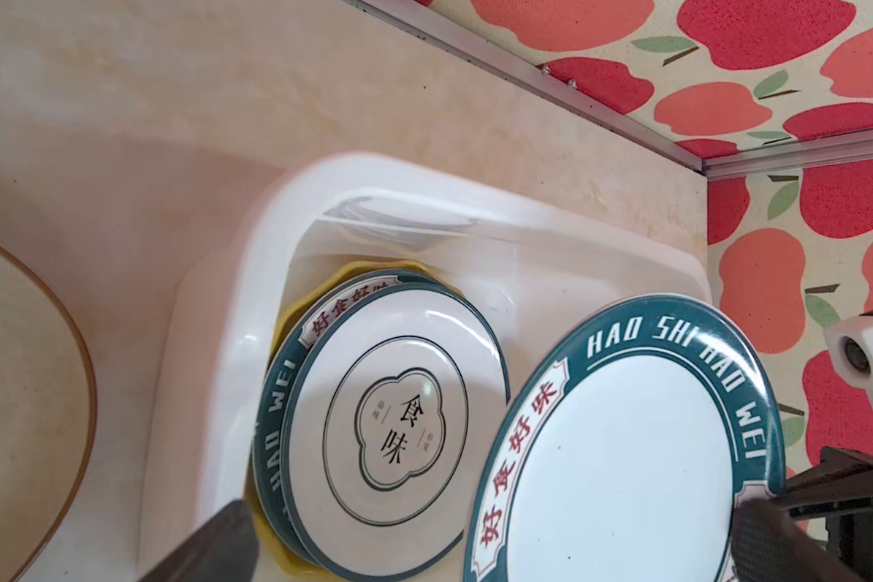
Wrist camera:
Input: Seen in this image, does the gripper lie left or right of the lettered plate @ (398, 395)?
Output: right
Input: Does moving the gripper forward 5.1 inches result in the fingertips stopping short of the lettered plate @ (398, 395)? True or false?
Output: True
